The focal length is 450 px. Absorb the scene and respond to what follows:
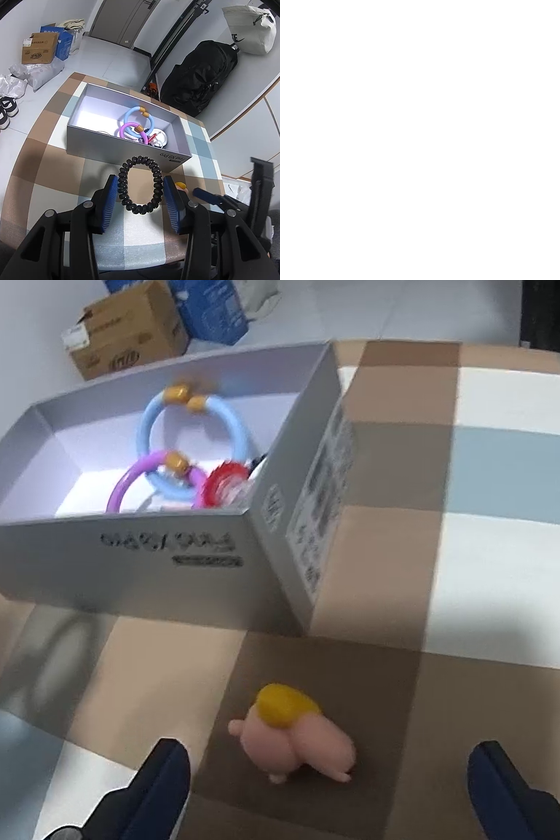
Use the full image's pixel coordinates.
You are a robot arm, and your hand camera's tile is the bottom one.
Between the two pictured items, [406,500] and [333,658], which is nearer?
[333,658]

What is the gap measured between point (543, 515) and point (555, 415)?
76 mm

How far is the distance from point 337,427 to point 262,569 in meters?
0.077

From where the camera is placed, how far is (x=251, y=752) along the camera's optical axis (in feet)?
0.372

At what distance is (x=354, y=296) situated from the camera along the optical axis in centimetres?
136.9

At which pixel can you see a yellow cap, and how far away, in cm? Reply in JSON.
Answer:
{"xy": [286, 706], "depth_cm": 11.3}

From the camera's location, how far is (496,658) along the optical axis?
4.98 inches

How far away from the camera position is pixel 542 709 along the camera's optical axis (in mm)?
112

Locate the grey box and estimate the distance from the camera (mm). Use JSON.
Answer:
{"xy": [145, 551], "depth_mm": 133}

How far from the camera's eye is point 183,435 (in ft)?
0.719

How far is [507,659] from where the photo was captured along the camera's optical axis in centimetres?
12.5

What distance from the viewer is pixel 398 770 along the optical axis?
11.5 centimetres

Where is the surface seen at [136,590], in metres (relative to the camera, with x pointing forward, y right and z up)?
(0.158, -0.052, -0.010)

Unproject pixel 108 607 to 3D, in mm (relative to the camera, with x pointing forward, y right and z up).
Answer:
(181, -73, -18)

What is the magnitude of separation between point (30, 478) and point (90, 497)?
4.0 cm

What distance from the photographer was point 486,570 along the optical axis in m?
0.147

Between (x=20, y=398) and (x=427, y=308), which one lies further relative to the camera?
(x=427, y=308)

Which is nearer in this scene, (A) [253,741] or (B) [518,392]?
(A) [253,741]

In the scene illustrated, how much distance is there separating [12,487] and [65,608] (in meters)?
0.083
